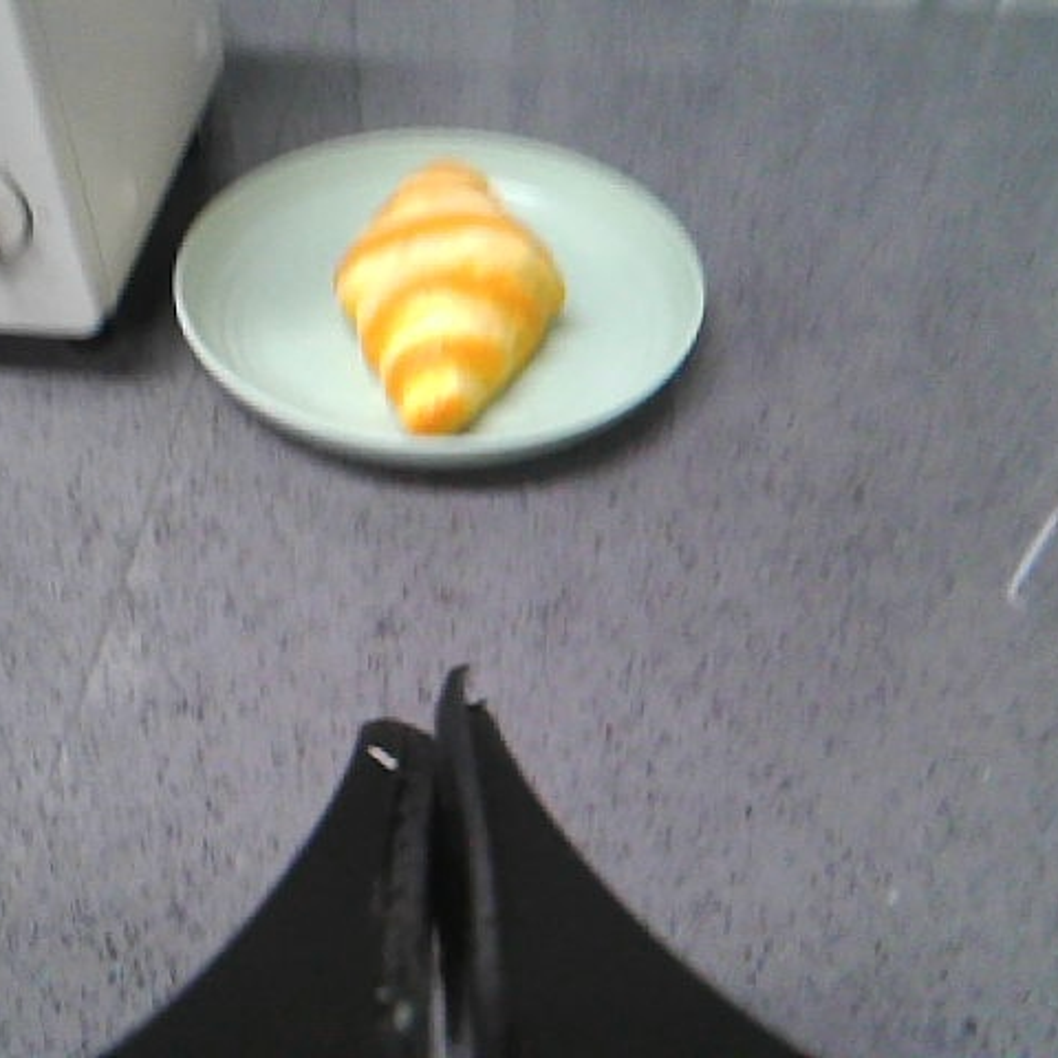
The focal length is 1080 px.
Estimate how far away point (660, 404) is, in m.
0.40
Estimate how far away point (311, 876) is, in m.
0.08
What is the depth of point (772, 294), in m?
0.44
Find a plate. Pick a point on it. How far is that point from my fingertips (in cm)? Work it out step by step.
Where the fingertips would meet: pixel (437, 801), depth ≈ 11.7 cm
Plate: pixel (267, 329), depth ≈ 41.7 cm
Forward = object depth - fingertip depth = 41.7 - 11.7 = 30.0 cm
Right of the fingertips ≈ -5.7 cm
Down from the fingertips ≈ -9.9 cm
Distance = √(forward² + right² + down²) = √(30.0² + (-5.7)² + (-9.9)²) = 32.1 cm
